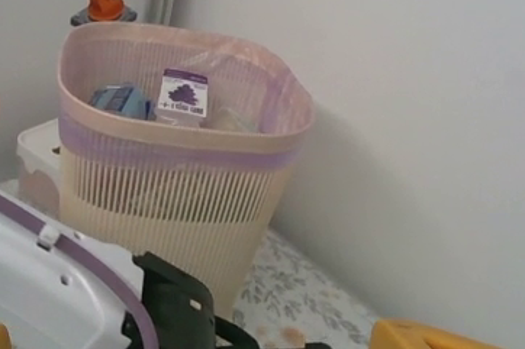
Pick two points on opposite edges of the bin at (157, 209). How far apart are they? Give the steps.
Physical size ~ 22.6 cm
Opposite edges: (59, 104), (280, 197)
Apparent size = sqrt((280 - 59)**2 + (197 - 104)**2) = 240 px
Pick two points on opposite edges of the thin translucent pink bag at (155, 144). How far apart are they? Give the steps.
Physical size ~ 22.6 cm
Opposite edges: (60, 104), (280, 197)
Apparent size = sqrt((280 - 60)**2 + (197 - 104)**2) = 239 px
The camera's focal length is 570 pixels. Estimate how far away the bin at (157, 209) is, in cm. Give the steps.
Depth = focal length * physical size / apparent size = 570 * 22.6 / 240 = 53.7 cm
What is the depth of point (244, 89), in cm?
69.4
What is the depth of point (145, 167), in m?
0.494
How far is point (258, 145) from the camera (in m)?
0.498
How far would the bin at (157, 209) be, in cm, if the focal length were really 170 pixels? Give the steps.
Depth = focal length * physical size / apparent size = 170 * 22.6 / 240 = 16.0 cm
